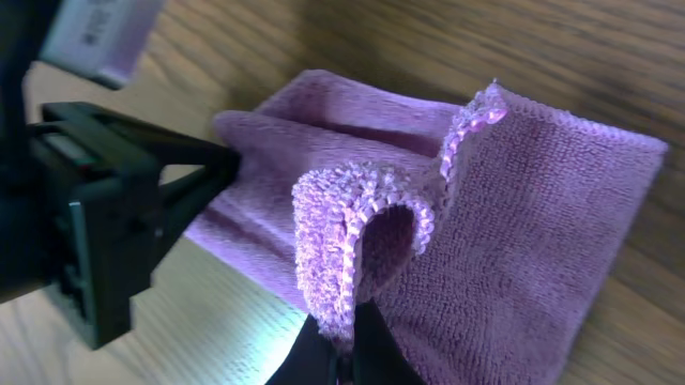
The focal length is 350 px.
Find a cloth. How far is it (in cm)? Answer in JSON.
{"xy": [322, 218], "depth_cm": 8.3}
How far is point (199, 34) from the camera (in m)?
0.228
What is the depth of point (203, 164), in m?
0.175
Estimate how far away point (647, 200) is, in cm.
13.6
